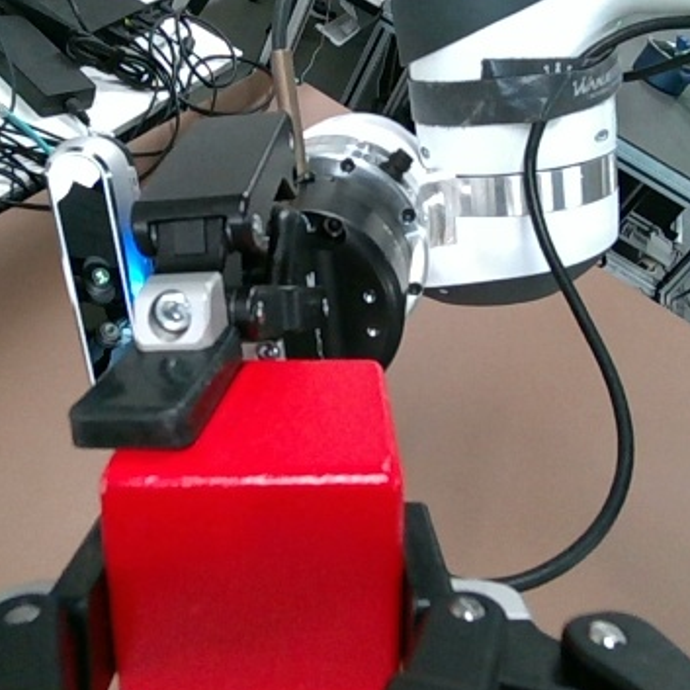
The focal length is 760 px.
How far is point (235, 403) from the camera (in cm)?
14.6
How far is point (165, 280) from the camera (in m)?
0.161
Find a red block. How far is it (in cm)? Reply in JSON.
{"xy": [255, 560], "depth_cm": 12.1}
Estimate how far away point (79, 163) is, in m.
0.175
